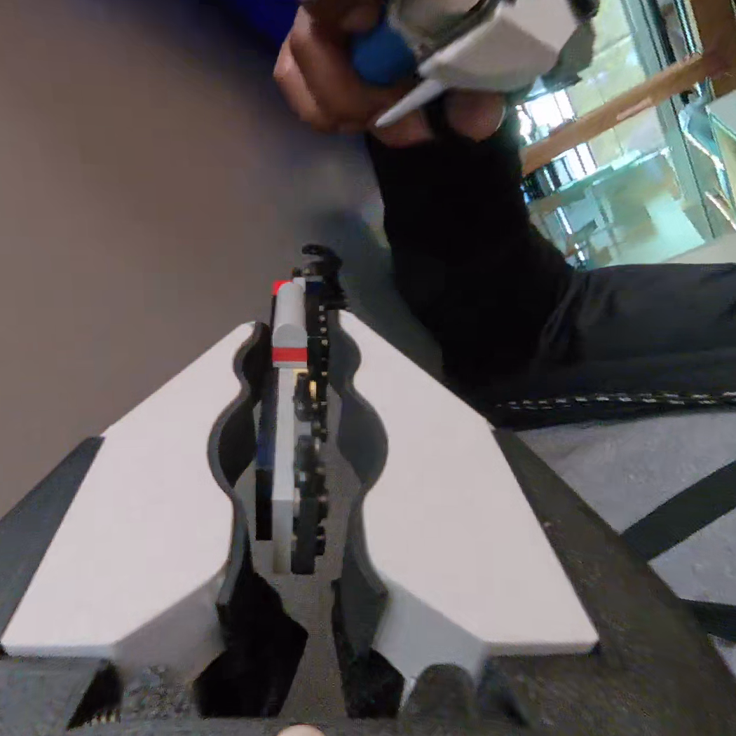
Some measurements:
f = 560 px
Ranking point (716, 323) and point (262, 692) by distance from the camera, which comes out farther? Point (716, 323), I'd say.
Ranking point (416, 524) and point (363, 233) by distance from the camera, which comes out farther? Point (363, 233), I'd say.
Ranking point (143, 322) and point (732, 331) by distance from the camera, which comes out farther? Point (732, 331), I'd say.
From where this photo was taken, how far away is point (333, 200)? The depth is 36.5 cm.
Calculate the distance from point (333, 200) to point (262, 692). Approximately 29.2 cm.
